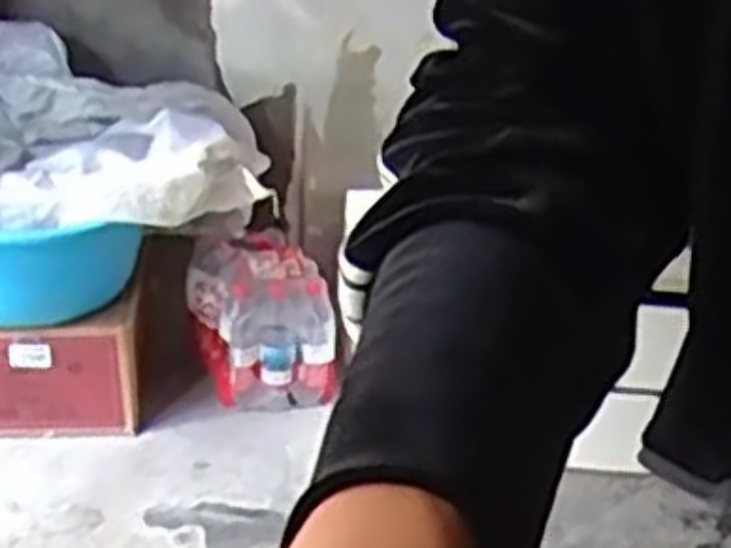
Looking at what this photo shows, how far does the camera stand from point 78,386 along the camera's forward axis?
169.7 centimetres

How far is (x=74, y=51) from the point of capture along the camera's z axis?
1639mm

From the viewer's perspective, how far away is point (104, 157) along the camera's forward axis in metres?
1.551

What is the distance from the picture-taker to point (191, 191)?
150.9 cm

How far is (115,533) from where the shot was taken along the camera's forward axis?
159.1 cm

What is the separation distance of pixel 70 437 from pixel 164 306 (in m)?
0.239

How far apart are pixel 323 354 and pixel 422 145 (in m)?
1.433

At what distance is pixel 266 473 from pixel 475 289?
4.581 feet

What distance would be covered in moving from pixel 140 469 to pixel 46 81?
0.560 m

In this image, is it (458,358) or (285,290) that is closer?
(458,358)

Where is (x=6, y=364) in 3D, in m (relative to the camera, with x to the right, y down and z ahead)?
(-0.503, 0.127, 1.666)

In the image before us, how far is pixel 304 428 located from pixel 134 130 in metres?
0.490

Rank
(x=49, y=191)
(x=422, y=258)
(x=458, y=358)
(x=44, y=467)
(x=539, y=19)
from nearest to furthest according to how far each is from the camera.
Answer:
1. (x=458, y=358)
2. (x=422, y=258)
3. (x=539, y=19)
4. (x=49, y=191)
5. (x=44, y=467)

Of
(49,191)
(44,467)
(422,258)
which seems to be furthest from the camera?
(44,467)

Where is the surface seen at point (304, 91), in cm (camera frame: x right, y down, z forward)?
(-9.2, -27.4, 180.7)

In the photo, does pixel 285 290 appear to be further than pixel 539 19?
Yes

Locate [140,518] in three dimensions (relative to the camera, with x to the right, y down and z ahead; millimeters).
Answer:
(-308, 334, 1612)

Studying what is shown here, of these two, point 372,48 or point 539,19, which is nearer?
point 539,19

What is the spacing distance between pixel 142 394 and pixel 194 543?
0.271m

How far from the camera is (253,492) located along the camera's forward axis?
1.637 meters

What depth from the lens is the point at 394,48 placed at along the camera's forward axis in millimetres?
1831

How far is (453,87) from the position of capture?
373 mm

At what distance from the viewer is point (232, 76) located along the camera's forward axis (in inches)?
69.10
